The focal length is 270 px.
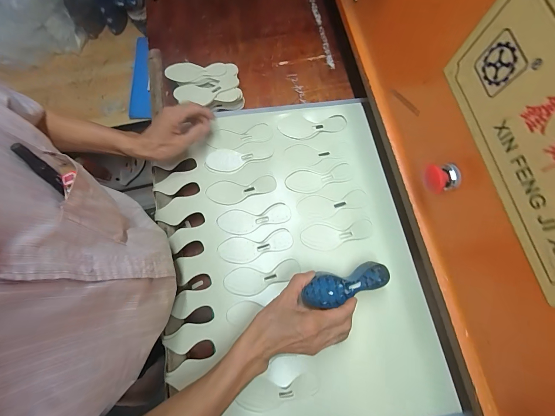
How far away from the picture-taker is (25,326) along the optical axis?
0.201 metres

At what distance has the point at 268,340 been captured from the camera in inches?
13.59

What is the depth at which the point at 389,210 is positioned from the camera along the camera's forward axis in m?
0.495

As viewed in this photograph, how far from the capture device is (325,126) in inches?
21.46

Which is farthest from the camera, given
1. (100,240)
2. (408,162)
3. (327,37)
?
(327,37)

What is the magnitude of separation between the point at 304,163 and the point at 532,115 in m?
0.342

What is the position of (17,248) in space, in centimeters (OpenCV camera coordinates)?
(-19.3, 3.0, 19.9)

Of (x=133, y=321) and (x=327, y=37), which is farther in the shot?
(x=327, y=37)

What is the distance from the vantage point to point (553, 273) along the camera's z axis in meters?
0.235

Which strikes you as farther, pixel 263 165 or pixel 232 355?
pixel 263 165

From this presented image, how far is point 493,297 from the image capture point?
14.36 inches

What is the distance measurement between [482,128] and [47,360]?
453 mm

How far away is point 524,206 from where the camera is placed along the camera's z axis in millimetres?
249

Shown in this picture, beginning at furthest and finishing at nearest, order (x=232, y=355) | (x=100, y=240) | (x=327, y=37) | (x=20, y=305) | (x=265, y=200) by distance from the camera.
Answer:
1. (x=327, y=37)
2. (x=265, y=200)
3. (x=232, y=355)
4. (x=100, y=240)
5. (x=20, y=305)

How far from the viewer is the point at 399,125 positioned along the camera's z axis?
43.7 cm

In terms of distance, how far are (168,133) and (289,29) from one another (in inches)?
17.54

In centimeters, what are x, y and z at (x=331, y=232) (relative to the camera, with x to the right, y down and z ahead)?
(9.9, 4.5, 48.7)

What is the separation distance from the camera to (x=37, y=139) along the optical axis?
0.906ft

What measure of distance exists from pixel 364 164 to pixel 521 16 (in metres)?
0.312

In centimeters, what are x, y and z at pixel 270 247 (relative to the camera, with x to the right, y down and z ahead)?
(-1.3, 7.1, 48.0)

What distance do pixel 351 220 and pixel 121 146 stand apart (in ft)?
1.378

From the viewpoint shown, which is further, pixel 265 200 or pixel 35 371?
pixel 265 200

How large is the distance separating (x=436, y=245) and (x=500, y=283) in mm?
87
